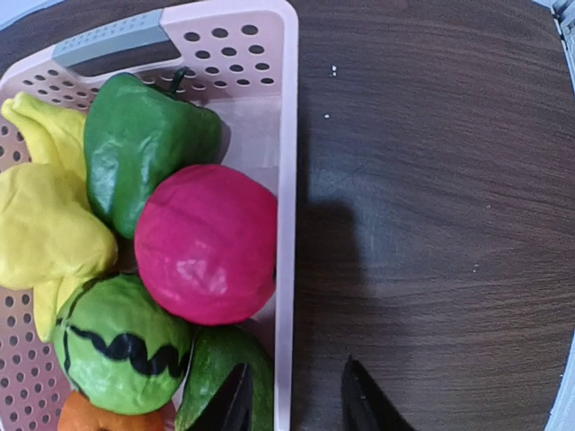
Q1. What depth does the camera see the spot at pixel (44, 206) at (m)? Roughly is fine. Leave out the unit.
A1. 0.13

Q2. What depth does the camera see the spot at pixel (514, 143) at (m)? Roughly is fine. Leave out the unit.
A2. 0.18

Q3. What depth does the camera see the spot at pixel (263, 363) at (m)? Roughly is fine. Leave out the unit.
A3. 0.15

Q4. What depth does the camera see the spot at pixel (63, 105) at (m)? Roughly is fine. Leave out the unit.
A4. 0.17

Q5. What depth does the camera see the spot at pixel (520, 233) at (m)? Roughly is fine. Leave out the unit.
A5. 0.17

